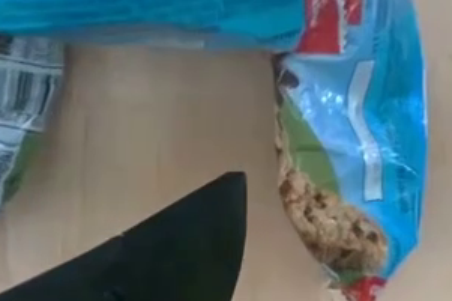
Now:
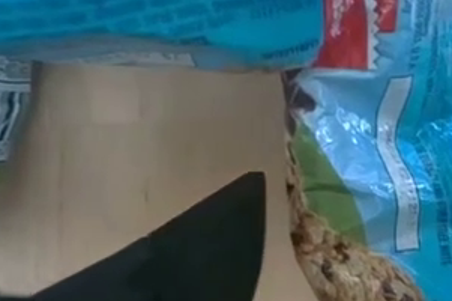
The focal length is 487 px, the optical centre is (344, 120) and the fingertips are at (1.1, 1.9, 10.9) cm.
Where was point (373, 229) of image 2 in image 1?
[345, 183]
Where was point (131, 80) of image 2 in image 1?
[144, 65]
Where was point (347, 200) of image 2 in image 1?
[324, 159]
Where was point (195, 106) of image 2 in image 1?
[198, 89]
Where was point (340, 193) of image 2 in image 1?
[318, 152]
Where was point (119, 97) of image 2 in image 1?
[134, 80]
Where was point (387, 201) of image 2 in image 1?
[356, 160]
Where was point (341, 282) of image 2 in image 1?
[320, 222]
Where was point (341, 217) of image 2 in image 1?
[320, 172]
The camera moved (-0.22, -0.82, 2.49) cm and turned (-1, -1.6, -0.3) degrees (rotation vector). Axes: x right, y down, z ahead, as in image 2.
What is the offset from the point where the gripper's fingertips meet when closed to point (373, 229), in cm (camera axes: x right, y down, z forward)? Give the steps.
In image 1: (345, 183)
Lens distortion: small
Corrected for the turn = (345, 183) rotated by (1, 1.6, 0.3) degrees = (358, 174)
Parallax in y = 174 − 229 = -55 px
Pixels from centre = 174 − 120 = 54 px
Depth = (focal length × move down − pixels from centre × move ahead) / parallax = (487 × (-0.82) − 54 × 2.49) / (-55) = (-399.34 − 134.46) / (-55) = -533.8 / (-55) = 9.7 cm
Right of the camera = (x − centre x) × depth / focal length = (373 − 344) × 9.7 / 487 = 0.6 cm
Down from the camera = (y − centre y) × depth / focal length = (229 − 120) × 9.7 / 487 = 2.2 cm
Offset = (right, down, depth) − fingertips = (0.6, 2.2, 9.7) − (1.1, 1.9, 10.9) = (-0.5, 0.3, -1.2) cm
Is that point where the fingertips would close? yes
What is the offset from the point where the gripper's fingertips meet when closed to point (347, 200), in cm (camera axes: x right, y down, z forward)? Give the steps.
In image 1: (324, 159)
Lens distortion: small
Corrected for the turn = (324, 159) rotated by (1, 1.6, 0.3) degrees = (337, 150)
Parallax in y = 150 − 200 = -50 px
Pixels from centre = 150 − 120 = 30 px
Depth = (focal length × move down − pixels from centre × move ahead) / parallax = (487 × (-0.82) − 30 × 2.49) / (-50) = (-399.34 − 74.7) / (-50) = -474.04 / (-50) = 9.5 cm
Right of the camera = (x − centre x) × depth / focal length = (347 − 344) × 9.5 / 487 = 0.1 cm
Down from the camera = (y − centre y) × depth / focal length = (200 − 120) × 9.5 / 487 = 1.6 cm
Offset = (right, down, depth) − fingertips = (0.1, 1.6, 9.5) − (1.1, 1.9, 10.9) = (-1.0, -0.3, -1.4) cm
Is that point where the fingertips would close? yes
